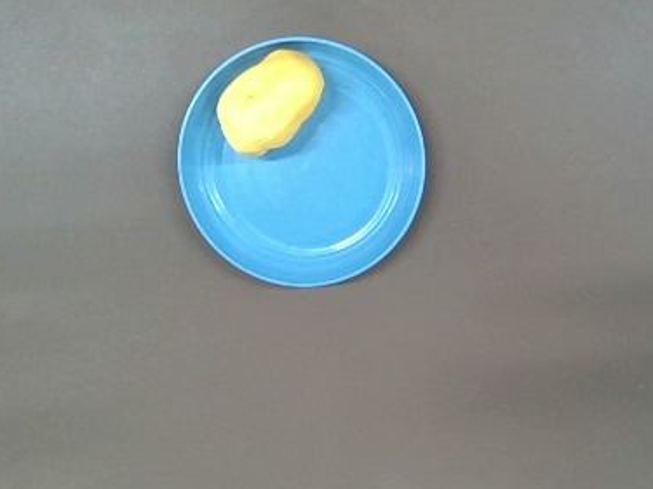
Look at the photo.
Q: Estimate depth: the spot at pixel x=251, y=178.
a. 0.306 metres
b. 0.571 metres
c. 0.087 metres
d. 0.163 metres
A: b
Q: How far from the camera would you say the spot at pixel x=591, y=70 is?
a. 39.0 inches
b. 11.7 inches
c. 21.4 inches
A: c
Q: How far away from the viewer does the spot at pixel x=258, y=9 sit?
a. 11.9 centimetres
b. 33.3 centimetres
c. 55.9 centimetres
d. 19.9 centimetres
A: c
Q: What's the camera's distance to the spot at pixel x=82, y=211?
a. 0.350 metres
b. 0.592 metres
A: b
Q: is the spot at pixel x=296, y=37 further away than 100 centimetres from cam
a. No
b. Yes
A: a
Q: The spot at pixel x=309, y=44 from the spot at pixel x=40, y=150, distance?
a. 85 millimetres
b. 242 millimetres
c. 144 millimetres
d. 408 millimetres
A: b
